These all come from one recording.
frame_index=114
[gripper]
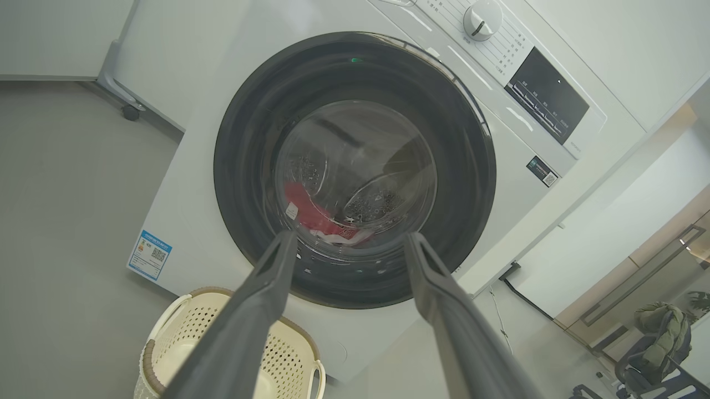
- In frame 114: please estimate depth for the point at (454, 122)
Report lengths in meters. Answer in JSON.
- {"result_m": 0.373}
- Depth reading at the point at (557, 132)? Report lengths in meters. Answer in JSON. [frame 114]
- {"result_m": 0.382}
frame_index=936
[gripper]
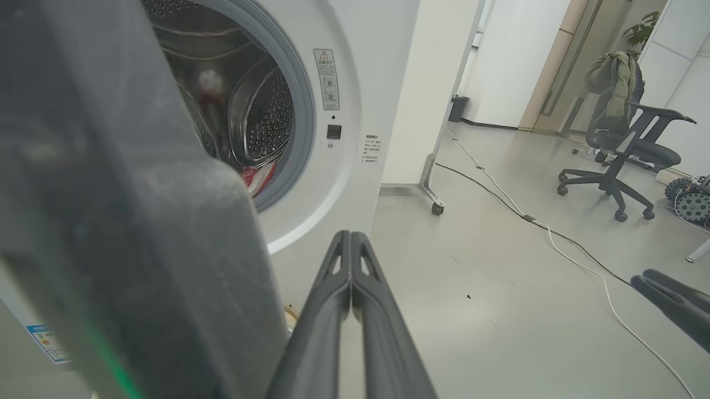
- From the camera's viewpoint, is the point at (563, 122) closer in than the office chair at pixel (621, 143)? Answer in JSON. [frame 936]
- {"result": false}
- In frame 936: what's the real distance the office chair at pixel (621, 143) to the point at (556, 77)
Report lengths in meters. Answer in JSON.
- {"result_m": 1.436}
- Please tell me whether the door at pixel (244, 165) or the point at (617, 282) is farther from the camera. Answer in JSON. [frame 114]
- {"result": "point at (617, 282)"}
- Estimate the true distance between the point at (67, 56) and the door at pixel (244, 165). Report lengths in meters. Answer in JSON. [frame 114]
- {"result_m": 0.774}
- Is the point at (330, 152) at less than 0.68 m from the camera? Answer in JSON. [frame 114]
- {"result": true}
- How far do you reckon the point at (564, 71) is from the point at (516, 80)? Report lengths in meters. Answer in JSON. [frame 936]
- {"result_m": 0.526}
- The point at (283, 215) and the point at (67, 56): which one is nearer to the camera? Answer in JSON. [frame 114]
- {"result": "point at (283, 215)"}
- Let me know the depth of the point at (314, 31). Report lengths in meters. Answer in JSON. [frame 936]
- {"result_m": 0.311}
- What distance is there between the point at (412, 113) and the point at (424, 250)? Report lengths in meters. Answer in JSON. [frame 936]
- {"result_m": 0.498}
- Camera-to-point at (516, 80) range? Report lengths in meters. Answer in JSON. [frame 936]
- {"result_m": 2.341}
